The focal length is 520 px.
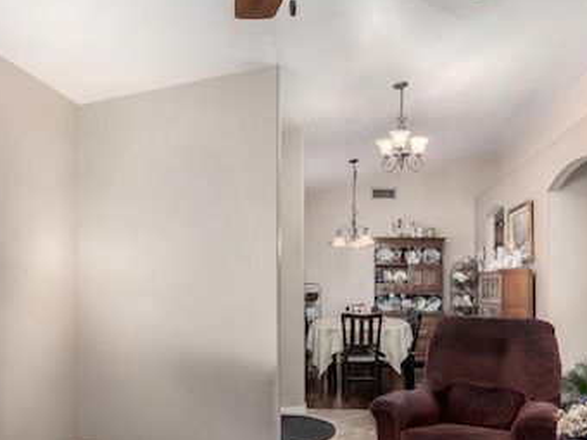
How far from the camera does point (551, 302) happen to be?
4.40 m

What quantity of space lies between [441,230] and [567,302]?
292 cm

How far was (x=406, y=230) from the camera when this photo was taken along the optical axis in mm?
7171

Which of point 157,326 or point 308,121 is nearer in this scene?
point 157,326

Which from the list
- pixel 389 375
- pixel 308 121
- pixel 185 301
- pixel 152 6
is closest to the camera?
pixel 152 6

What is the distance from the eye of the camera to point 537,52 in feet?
11.3

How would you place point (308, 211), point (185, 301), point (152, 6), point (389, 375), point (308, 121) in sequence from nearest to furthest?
point (152, 6), point (185, 301), point (308, 121), point (389, 375), point (308, 211)

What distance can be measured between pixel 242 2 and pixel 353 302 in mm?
5696

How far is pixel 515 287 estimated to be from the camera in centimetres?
490

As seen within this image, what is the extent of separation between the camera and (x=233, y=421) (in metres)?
3.24

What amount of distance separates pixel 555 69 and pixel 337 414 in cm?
340

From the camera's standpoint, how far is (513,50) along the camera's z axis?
11.1 feet

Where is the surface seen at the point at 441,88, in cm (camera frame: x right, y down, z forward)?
(114, -99, 402)

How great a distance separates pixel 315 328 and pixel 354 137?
2083 mm

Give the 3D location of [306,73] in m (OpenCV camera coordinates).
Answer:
(0.10, -0.95, 3.58)

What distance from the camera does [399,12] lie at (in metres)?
2.85

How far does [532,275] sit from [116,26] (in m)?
3.95

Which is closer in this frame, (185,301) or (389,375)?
(185,301)

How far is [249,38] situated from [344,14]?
540 mm

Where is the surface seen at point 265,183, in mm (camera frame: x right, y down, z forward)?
(-161, -213, 3353)

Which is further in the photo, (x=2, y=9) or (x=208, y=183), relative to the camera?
(x=208, y=183)

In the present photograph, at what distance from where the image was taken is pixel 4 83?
317 cm

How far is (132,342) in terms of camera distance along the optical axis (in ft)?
11.8
